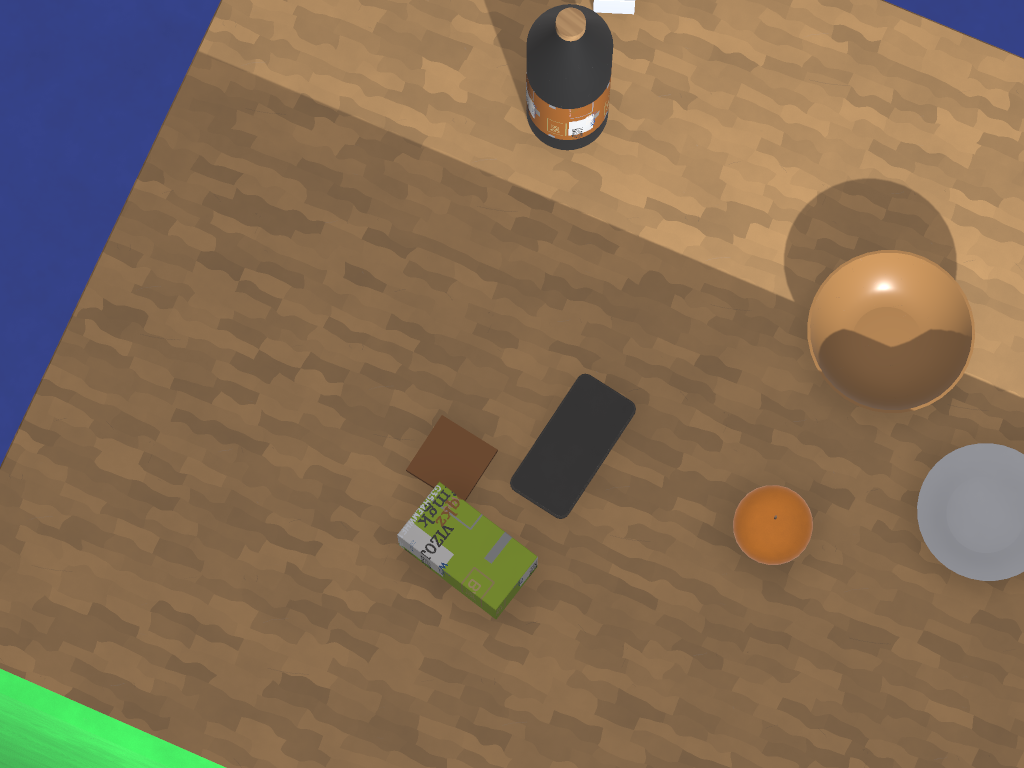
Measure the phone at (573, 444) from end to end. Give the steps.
Real span ≈ 14.6 cm
Edges: (535, 503), (611, 388)
Apparent span = √((611 - 535)² + (503 - 388)²) = 138 px
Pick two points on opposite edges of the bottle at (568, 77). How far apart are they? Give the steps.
Real span ≈ 8.6 cm
Edges: (526, 77), (610, 77)
Apparent span = 610 - 526 = 84 px
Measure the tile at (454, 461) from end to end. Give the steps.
Real span ≈ 6.8 cm
Edges: (424, 442), (479, 478)
Apparent span = √((479 - 424)² + (478 - 442)²) = 66 px
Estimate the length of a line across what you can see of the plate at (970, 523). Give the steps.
Real span ≈ 14.0 cm
Edges: (970, 445), (970, 578)
Apparent span = 578 - 445 = 133 px
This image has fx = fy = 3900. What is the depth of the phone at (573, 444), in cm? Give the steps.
Depth = focal length · real span / apparent span = 3900 · 14.6 / 138 = 412.6 cm
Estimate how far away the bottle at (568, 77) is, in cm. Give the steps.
Depth = focal length · real span / apparent span = 3900 · 8.6 / 84 = 399.3 cm
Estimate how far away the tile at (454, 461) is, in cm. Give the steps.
Depth = focal length · real span / apparent span = 3900 · 6.8 / 66 = 401.8 cm
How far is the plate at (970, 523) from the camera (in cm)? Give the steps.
Depth = focal length · real span / apparent span = 3900 · 14.0 / 133 = 410.5 cm
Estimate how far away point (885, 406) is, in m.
4.068
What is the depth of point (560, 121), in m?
4.061
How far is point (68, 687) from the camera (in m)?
4.043
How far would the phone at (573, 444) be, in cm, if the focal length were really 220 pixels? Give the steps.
Depth = focal length · real span / apparent span = 220 · 14.6 / 138 = 23.3 cm
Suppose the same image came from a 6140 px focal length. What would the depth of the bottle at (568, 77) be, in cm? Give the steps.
Depth = focal length · real span / apparent span = 6140 · 8.6 / 84 = 628.6 cm
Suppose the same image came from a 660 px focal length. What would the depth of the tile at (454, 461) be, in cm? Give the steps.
Depth = focal length · real span / apparent span = 660 · 6.8 / 66 = 68.0 cm
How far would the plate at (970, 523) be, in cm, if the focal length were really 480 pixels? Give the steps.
Depth = focal length · real span / apparent span = 480 · 14.0 / 133 = 50.5 cm
